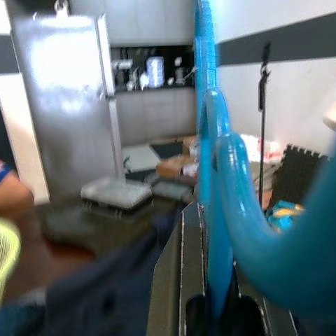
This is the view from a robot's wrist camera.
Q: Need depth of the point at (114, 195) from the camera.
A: 60.5 centimetres
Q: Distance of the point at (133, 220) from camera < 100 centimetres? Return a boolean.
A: true
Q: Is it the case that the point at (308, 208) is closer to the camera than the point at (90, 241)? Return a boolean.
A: true
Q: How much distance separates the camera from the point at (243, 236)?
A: 6.8 centimetres
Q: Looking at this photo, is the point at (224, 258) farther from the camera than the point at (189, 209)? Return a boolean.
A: false
